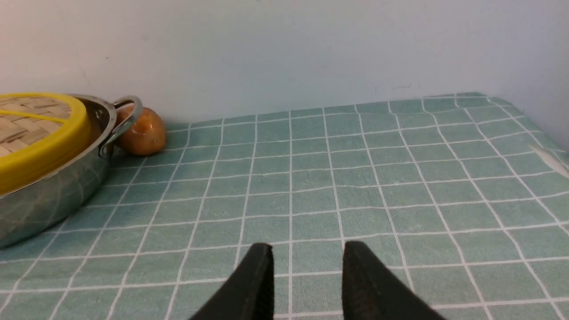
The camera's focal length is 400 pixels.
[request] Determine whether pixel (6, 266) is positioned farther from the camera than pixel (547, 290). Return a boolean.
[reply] true
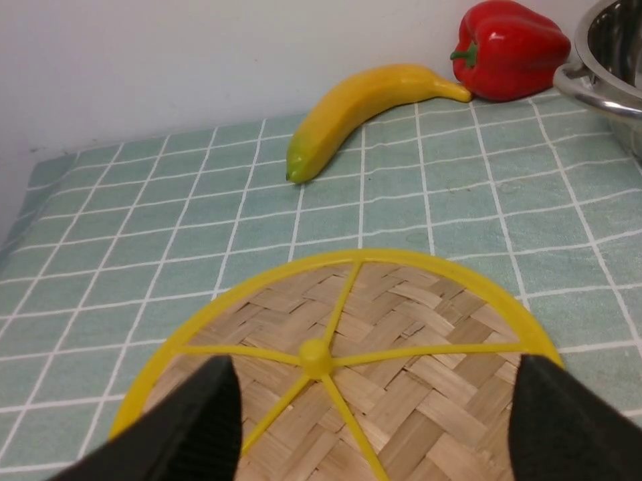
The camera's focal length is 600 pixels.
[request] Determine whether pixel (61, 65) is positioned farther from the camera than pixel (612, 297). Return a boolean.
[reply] true
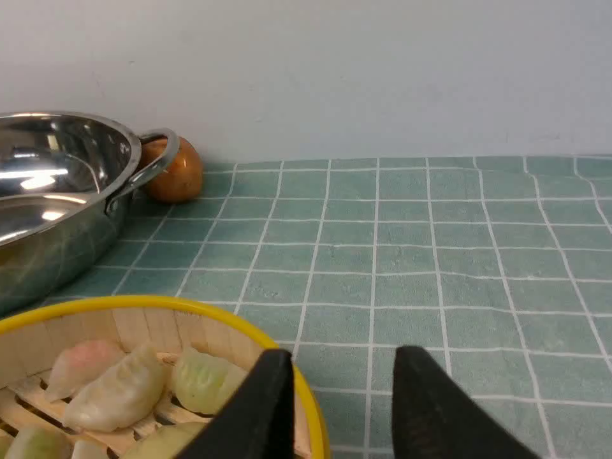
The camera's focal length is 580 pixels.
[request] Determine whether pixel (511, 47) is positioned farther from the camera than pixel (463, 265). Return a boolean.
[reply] true
